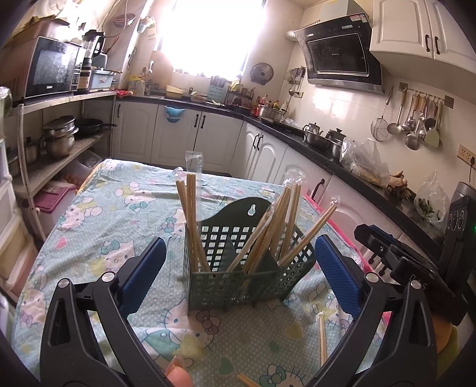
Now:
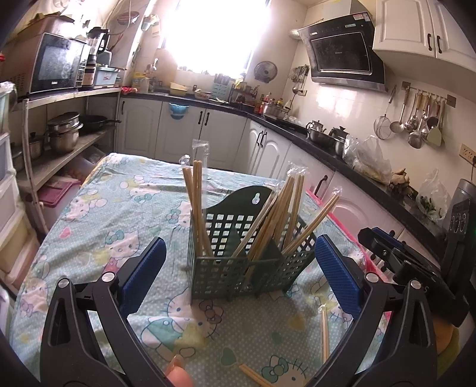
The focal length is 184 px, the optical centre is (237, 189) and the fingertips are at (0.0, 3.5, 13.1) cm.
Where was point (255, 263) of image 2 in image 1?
[251, 275]
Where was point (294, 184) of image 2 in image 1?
[291, 195]
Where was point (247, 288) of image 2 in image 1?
[244, 297]
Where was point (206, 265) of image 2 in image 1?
[201, 279]
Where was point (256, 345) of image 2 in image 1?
[253, 354]
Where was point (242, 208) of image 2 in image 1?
[238, 220]
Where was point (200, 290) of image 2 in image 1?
[196, 302]
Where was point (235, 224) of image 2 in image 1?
[230, 236]
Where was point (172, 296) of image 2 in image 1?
[169, 307]
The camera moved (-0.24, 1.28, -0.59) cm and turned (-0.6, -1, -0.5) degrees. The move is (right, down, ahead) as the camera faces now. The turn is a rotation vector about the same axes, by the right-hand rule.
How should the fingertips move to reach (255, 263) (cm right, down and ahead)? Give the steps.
Same point in image 1: (251, 275)
Lens distortion: too large to triangulate
Depth ≈ 21.1 cm
Right of the camera ≈ 2.2 cm
Down from the camera ≈ 8.9 cm
From the fingertips = (right, down, depth) - fingertips = (2.2, 8.9, 21.1) - (0.0, 3.5, 13.1) = (2.2, 5.4, 8.0) cm
If I closed now, would that point be between the fingertips? no
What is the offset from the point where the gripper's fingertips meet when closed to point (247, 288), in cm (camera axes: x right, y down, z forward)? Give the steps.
Same point in image 1: (244, 297)
Lens distortion: too large to triangulate
Depth ≈ 25.2 cm
Right of the camera ≈ 1.5 cm
Down from the camera ≈ 15.0 cm
From the fingertips = (right, down, depth) - fingertips = (1.5, 15.0, 25.2) - (0.0, 3.5, 13.1) = (1.5, 11.5, 12.1) cm
If I closed now, would that point be between the fingertips? no
